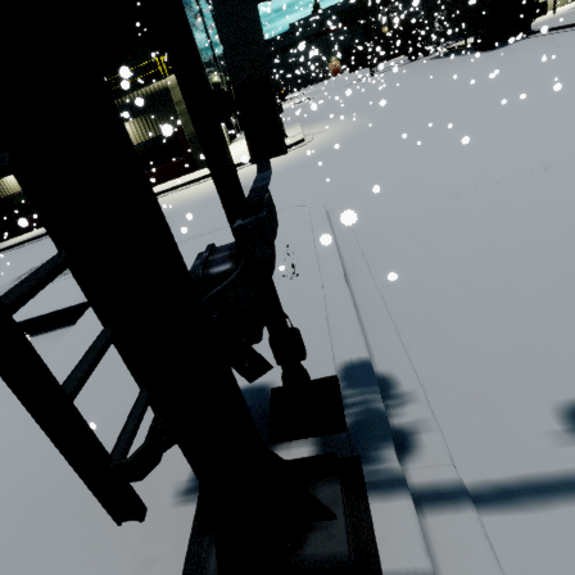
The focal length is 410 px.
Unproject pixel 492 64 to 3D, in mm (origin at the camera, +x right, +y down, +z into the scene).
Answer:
(10502, -11445, 24512)

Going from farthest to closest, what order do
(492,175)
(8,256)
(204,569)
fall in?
(8,256) > (492,175) > (204,569)

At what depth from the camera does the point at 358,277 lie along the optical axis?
6522 millimetres

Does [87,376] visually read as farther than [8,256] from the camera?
No

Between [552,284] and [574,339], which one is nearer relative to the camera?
[574,339]

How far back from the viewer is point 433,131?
14572mm

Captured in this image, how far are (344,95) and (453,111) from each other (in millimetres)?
26164

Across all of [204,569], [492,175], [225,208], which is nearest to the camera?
[204,569]

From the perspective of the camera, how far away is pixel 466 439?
3.45 meters

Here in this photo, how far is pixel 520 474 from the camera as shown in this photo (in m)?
3.07

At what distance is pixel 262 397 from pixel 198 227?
9774mm

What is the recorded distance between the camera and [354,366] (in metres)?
4.22

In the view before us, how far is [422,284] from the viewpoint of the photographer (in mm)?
5947

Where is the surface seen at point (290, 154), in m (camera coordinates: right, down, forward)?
(0.01, -6.06, 20.17)

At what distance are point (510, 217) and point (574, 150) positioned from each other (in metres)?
3.10

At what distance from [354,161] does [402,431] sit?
1213 centimetres

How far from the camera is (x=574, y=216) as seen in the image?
647 centimetres

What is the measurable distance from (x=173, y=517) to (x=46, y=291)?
32.5ft

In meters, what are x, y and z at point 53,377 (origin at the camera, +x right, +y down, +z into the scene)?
(-0.98, 0.38, 1.59)

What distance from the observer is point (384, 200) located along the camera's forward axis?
9738 mm

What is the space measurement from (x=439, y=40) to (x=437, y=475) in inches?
1751

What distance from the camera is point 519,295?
5.09 m

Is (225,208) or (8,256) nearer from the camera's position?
(225,208)
